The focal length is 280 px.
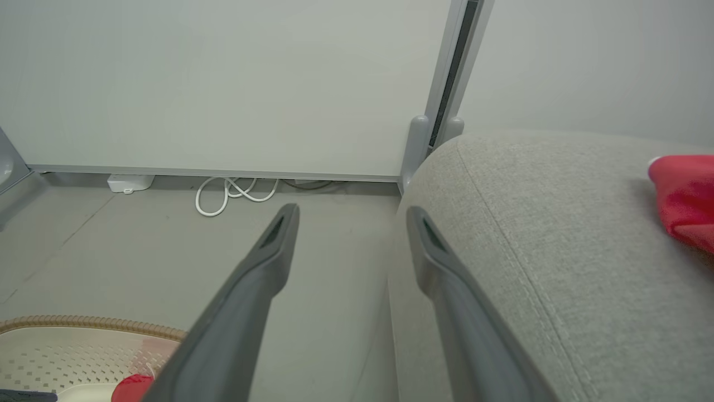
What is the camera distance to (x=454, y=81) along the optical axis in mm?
549

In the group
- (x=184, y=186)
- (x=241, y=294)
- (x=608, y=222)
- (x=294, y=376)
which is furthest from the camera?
(x=184, y=186)

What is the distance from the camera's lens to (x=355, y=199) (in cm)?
73.0

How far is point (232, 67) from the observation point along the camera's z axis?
0.511 m

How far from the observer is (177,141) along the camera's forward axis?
0.603 meters

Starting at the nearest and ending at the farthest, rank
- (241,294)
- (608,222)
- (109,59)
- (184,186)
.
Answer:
1. (241,294)
2. (608,222)
3. (109,59)
4. (184,186)

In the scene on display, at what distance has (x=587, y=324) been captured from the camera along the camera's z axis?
0.431ft

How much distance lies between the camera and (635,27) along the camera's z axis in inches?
18.65

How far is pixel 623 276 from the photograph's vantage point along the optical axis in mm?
143

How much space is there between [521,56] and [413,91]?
0.708 feet

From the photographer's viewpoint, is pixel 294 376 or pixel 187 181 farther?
pixel 187 181

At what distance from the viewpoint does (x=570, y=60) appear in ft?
1.698

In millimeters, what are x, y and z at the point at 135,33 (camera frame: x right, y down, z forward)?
(-390, -295, 465)

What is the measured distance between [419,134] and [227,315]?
1.971 ft

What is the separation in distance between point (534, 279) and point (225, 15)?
573 millimetres

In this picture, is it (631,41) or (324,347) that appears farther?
(631,41)

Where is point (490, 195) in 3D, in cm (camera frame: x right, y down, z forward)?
(11.2, -0.4, 22.3)

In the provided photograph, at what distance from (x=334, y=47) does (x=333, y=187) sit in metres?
0.361

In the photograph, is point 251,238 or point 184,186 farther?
point 184,186

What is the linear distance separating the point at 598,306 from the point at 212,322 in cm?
17.7

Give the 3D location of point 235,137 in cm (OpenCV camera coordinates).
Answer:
(-26.4, -13.8, 60.4)

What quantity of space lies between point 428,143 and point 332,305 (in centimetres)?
41.5

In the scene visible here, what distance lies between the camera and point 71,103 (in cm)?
53.5
